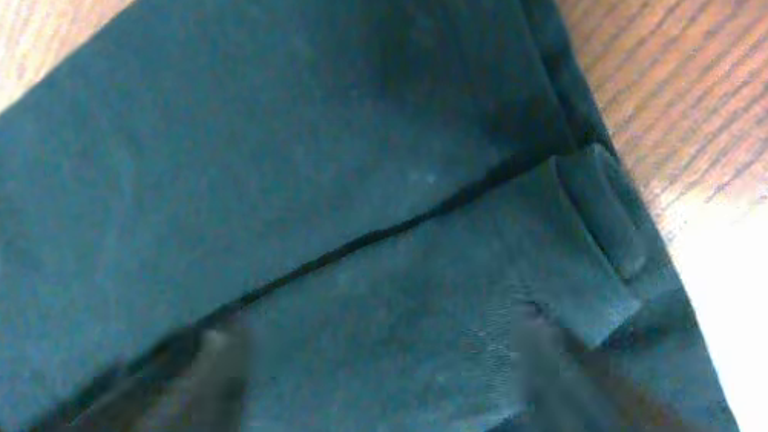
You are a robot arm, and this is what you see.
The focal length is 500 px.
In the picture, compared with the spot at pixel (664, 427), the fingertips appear higher.
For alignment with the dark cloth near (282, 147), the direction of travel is left.
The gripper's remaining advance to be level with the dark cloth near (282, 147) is 92 millimeters.
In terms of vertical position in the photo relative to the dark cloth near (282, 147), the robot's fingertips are further down.
